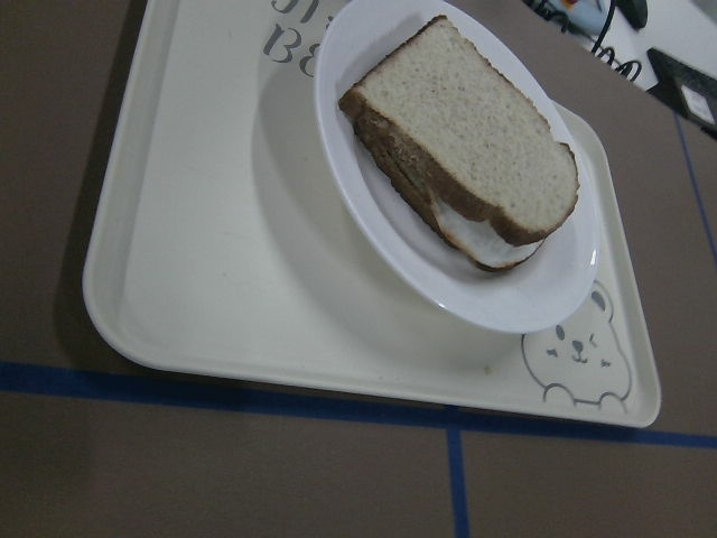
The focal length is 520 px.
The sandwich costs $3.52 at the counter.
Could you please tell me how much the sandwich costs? $3.52
From the camera's point of view, which is nearer: the bread at pixel (x=459, y=123) or pixel (x=111, y=386)? Pixel (x=111, y=386).
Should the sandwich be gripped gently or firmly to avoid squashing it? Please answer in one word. Gently
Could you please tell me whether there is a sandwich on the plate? Yes, there is.
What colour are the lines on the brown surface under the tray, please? Blue
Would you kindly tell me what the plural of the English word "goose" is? The plural of "goose" is "geese".
Compute the depth of pixel (x=698, y=156) in camera coordinates. Write numbers in words. Forty-eight centimetres.
Roughly how far is the bread at pixel (x=459, y=123) from pixel (x=115, y=482) in the actual scene? Write numbers in words. Twenty-three centimetres.
